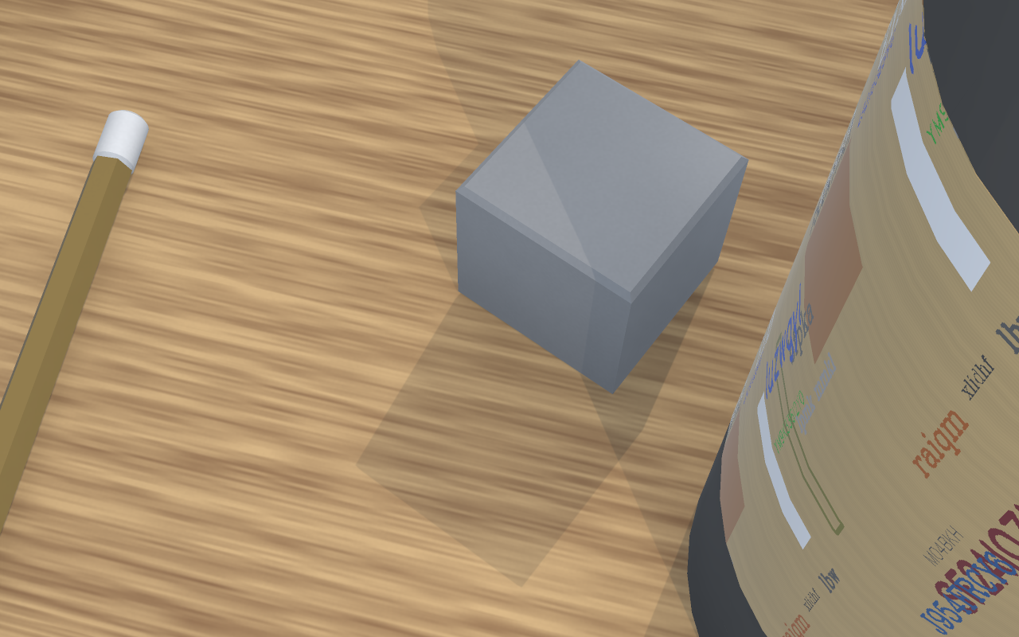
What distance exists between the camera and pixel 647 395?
0.274m

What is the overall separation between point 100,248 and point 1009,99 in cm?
21.8

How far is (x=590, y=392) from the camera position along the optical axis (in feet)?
0.897

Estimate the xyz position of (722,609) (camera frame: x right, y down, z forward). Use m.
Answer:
(0.037, 0.050, 0.228)

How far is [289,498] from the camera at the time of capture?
261 millimetres

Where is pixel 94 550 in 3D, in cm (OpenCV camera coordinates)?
(-8.0, 4.5, 25.5)

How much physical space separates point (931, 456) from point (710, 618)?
0.107 m

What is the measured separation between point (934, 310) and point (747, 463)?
0.247 ft

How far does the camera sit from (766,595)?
0.202 m

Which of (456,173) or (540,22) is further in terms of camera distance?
(540,22)

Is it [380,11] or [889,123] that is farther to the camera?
[380,11]

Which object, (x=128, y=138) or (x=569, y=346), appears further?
(x=128, y=138)

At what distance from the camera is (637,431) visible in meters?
0.270

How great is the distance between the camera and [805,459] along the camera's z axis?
0.170m

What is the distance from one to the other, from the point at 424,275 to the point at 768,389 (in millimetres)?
118

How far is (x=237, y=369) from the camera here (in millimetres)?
274

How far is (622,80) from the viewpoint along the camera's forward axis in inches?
12.34
